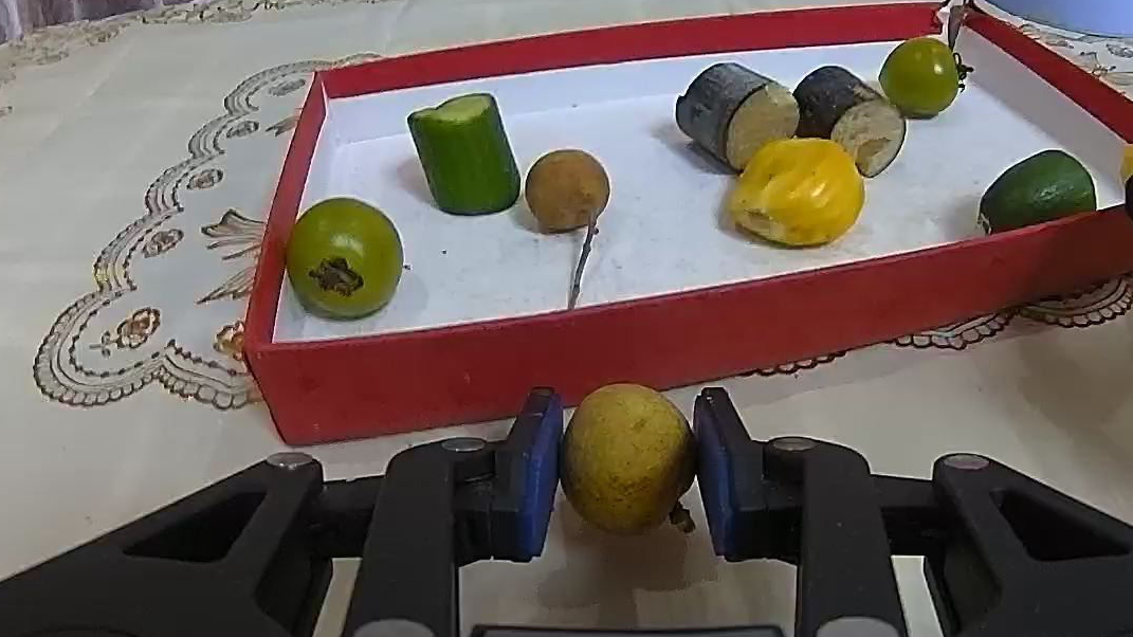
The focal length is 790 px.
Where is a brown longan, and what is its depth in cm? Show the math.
Position in the image: (568, 192)
Endpoints: (523, 192), (610, 192)
Apparent size = 610 - 523 = 87 px
Real size ≈ 2.9 cm
Distance from the camera = focal length * real size / apparent size = 790 * 2.9 / 87 = 26.3 cm
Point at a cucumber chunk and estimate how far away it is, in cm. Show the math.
Position in the image: (466, 151)
Endpoints: (423, 172), (509, 144)
Apparent size = sqrt((509 - 423)^2 + (172 - 144)^2) = 90 px
Real size ≈ 3.1 cm
Distance from the camera = focal length * real size / apparent size = 790 * 3.1 / 90 = 27.2 cm
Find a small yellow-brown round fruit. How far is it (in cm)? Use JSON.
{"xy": [626, 456], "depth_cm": 13.0}
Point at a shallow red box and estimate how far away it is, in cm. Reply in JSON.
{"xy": [592, 340], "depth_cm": 18.3}
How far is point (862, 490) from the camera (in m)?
0.09
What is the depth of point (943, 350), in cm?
21.1
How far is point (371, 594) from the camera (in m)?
0.07
